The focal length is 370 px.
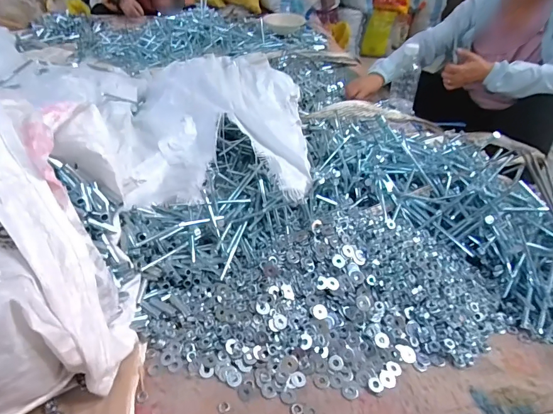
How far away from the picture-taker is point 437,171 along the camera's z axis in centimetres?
66.3

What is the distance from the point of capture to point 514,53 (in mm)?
1093

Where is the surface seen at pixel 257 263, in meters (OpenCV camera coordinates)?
(-0.029, 0.085, 0.553)

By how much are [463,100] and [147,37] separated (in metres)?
1.239

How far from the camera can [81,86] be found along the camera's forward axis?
76.6cm

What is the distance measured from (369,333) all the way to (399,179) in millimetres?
324

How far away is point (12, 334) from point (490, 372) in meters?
0.537

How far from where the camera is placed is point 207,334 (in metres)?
0.493

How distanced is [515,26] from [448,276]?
0.910 meters

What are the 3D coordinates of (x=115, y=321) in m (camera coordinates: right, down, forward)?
(-0.202, 0.144, 0.457)

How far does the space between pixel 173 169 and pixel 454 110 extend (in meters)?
1.127

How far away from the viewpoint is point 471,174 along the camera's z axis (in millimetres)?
617

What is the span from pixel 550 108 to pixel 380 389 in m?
0.986

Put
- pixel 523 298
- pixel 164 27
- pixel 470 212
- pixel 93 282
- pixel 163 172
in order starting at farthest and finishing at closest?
pixel 164 27, pixel 163 172, pixel 470 212, pixel 523 298, pixel 93 282

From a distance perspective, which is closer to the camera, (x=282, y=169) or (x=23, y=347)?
(x=23, y=347)

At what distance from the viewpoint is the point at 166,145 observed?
713mm

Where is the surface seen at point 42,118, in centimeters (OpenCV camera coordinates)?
(-28.8, -10.9, 44.6)

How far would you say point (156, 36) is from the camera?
1.489m

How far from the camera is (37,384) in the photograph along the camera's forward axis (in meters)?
0.360

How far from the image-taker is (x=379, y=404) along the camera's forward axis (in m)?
0.440

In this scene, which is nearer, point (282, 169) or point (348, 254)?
point (348, 254)

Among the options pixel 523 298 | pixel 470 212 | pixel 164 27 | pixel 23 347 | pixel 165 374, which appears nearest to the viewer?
pixel 23 347

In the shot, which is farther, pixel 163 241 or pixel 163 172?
pixel 163 172
